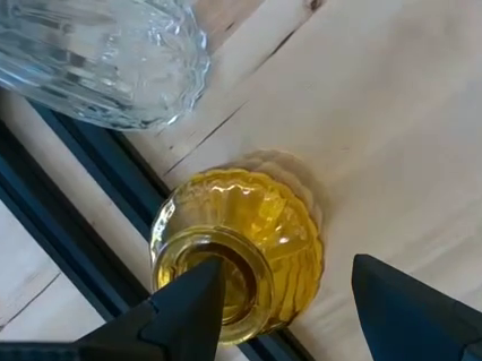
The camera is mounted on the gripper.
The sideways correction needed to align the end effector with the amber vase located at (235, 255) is 1.8 cm left.
